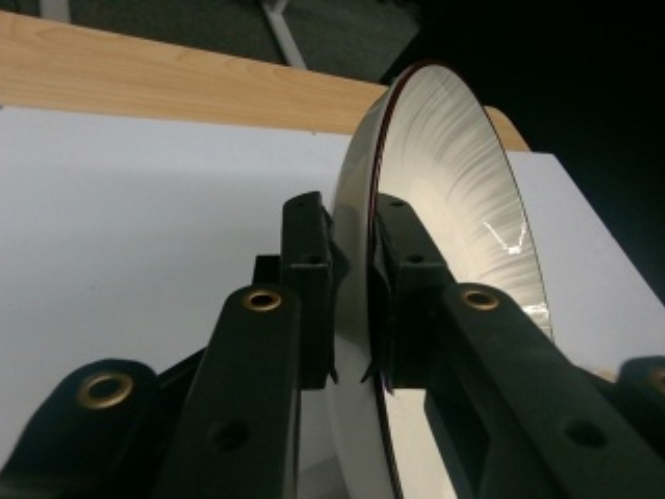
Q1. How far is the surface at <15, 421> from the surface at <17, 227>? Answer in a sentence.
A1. The 3D distance between the surface at <15, 421> and the surface at <17, 227> comes to 8.4 cm.

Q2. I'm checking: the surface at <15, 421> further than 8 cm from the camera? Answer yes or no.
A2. Yes

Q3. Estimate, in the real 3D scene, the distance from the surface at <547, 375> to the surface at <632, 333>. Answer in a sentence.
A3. The segment joining the surface at <547, 375> and the surface at <632, 333> has a length of 48.0 cm.

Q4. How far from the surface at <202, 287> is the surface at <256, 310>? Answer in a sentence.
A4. The 3D distance between the surface at <256, 310> and the surface at <202, 287> comes to 16.3 cm.

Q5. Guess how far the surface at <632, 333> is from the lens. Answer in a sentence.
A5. From the lens, the surface at <632, 333> is about 45.4 cm away.

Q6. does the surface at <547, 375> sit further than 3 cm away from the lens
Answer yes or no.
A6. Yes

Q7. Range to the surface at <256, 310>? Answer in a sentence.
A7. From the viewpoint of this photo, the surface at <256, 310> is 7.2 cm away.

